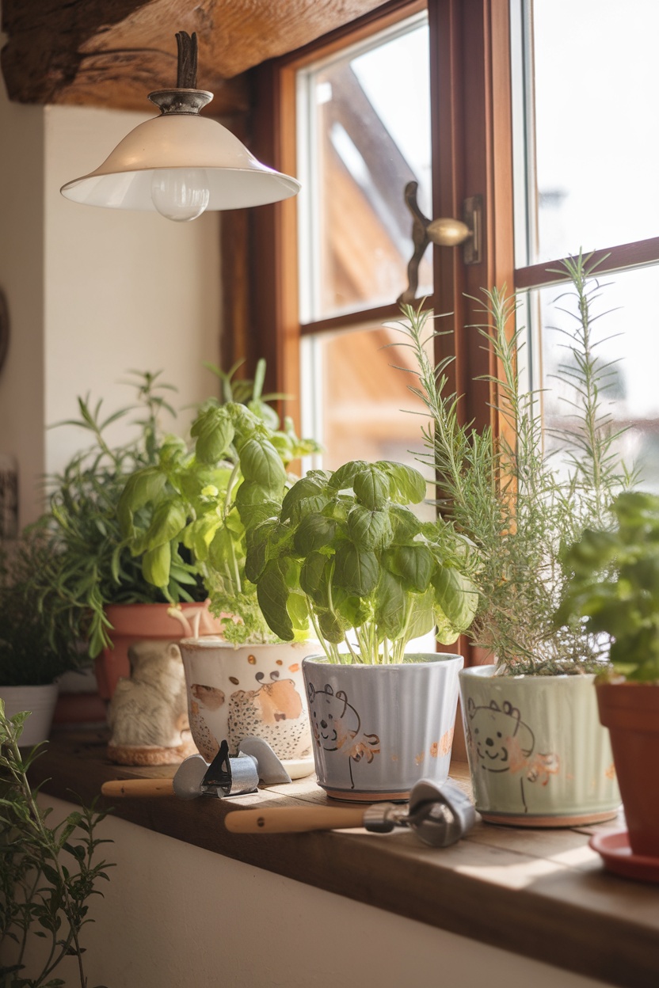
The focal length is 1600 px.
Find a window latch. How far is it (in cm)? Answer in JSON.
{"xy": [442, 235], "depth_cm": 160.6}
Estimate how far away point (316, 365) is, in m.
1.960
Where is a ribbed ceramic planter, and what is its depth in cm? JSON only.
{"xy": [382, 724], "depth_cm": 139.0}
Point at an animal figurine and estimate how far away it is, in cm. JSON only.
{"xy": [150, 708], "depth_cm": 164.5}
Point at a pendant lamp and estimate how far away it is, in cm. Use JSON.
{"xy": [180, 159], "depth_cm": 137.9}
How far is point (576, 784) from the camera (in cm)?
129.6
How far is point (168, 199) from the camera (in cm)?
149.5
